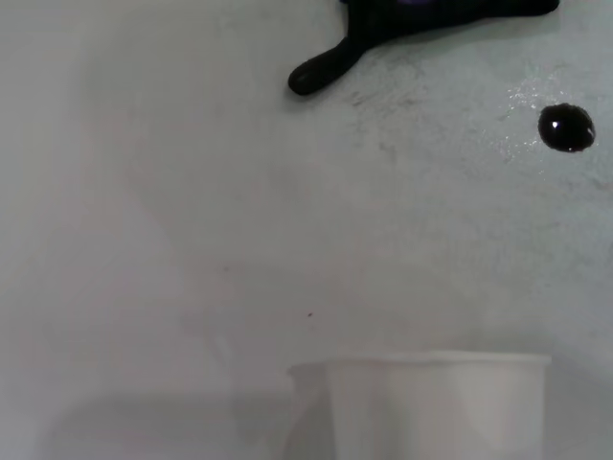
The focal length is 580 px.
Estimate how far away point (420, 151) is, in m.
0.27
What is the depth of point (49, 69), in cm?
30.5
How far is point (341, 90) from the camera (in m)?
0.28
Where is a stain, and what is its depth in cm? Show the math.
Position in the image: (566, 128)
Endpoints: (537, 127), (594, 127)
Span in pixels = 594 − 537 = 57 px
Physical span ≈ 2.5 cm
Depth = focal length × physical span / span in pixels = 580 × 2.5 / 57 = 25.4 cm
